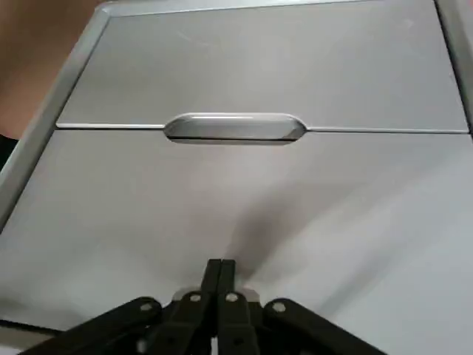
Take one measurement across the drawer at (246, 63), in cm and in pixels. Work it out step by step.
True size: about 31.0 cm
Edge pixels: (87, 63), (450, 65)
Size in the image = sqrt((450 - 87)^2 + (65 - 63)^2) = 363 px
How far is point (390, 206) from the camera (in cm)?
16.5
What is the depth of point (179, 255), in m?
0.171
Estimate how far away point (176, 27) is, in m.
0.282
